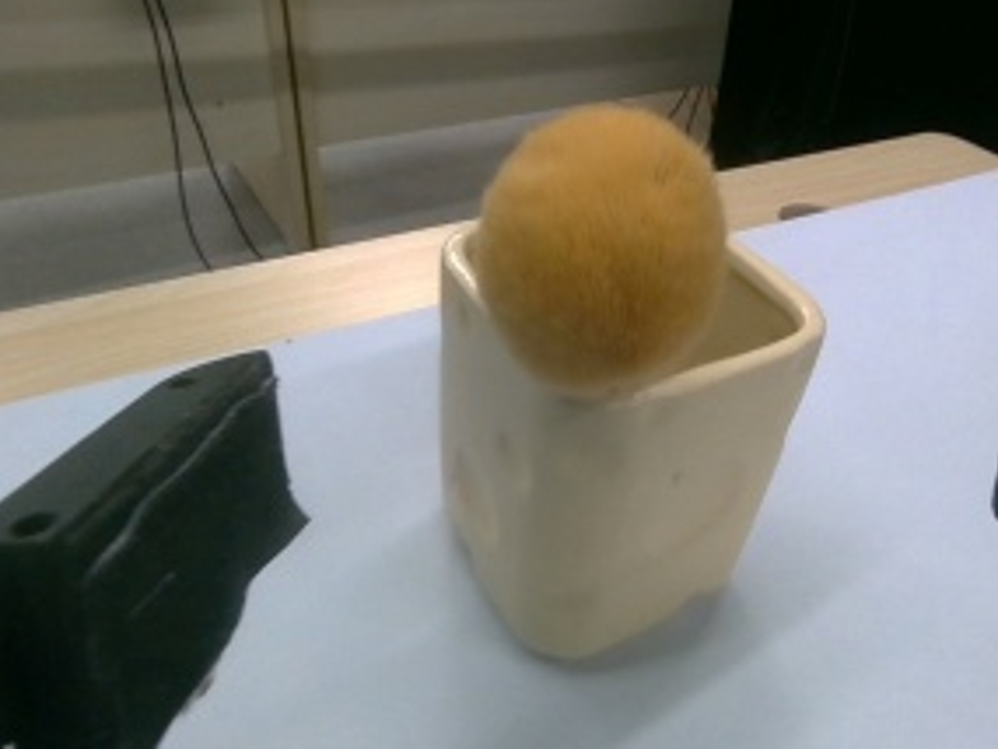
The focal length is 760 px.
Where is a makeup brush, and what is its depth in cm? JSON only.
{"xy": [604, 239], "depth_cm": 10.5}
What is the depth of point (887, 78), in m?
1.358
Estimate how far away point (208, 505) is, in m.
0.071
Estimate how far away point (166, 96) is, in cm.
122.4
